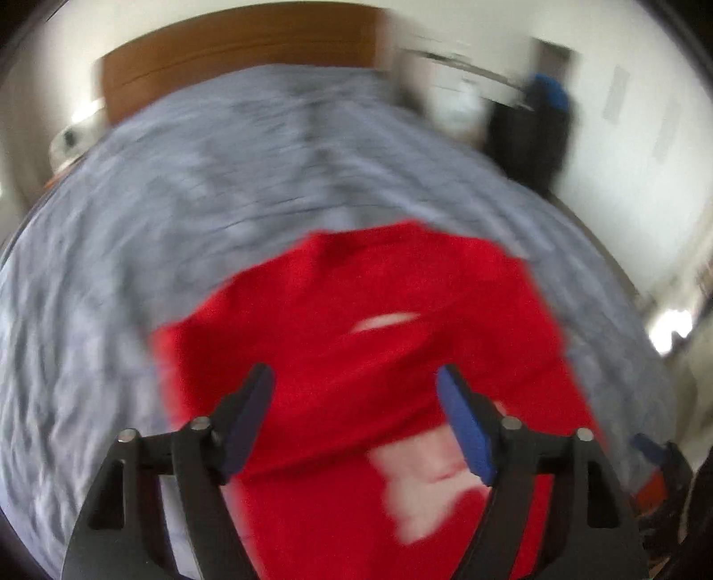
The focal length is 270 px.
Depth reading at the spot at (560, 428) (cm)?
19.3

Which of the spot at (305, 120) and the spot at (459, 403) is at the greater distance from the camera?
spot at (305, 120)

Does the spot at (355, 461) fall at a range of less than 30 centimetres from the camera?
yes

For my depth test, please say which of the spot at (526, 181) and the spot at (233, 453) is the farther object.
spot at (526, 181)

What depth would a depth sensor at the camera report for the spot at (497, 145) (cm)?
145.8

